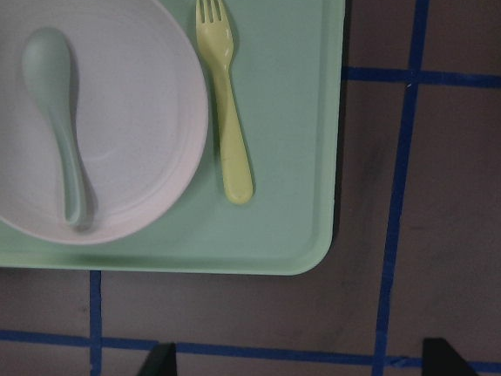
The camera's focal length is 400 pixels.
Query: Am I to the right of the spoon, meaning I should slide left?
(A) Yes
(B) No
Result: (A)
Query: In the wrist camera, up or down from the end effector centerline, how far is the spoon?
(A) up by 15 centimeters
(B) down by 15 centimeters
Result: (A)
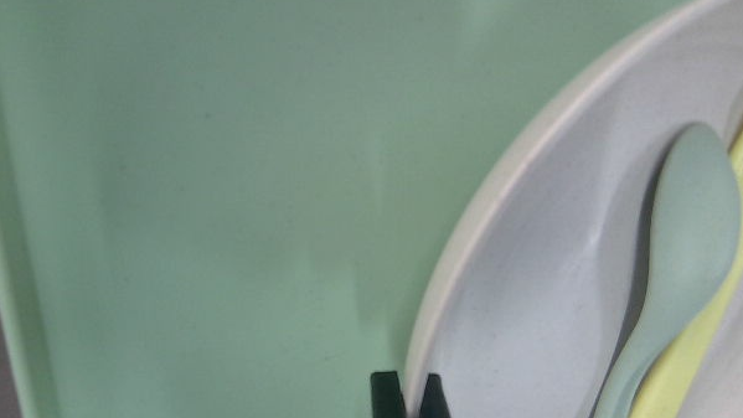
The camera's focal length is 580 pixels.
Query: Am I to the right of the spoon near (697, 202), meaning I should slide left?
(A) No
(B) Yes
Result: (A)
Query: In the wrist camera, up or down from the end effector centerline, how far is the spoon near (697, 202)?
(A) down by 5 centimeters
(B) up by 5 centimeters
Result: (B)
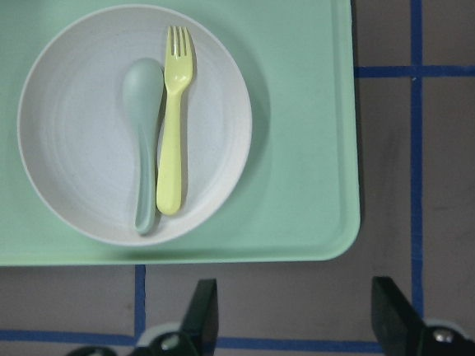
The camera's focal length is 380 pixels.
Query: Am I to the right of the fork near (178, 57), meaning I should slide left?
(A) No
(B) Yes
Result: (B)
Query: In the wrist camera, up or down from the end effector centerline, how far is the fork?
(A) down by 13 centimeters
(B) up by 13 centimeters
Result: (B)
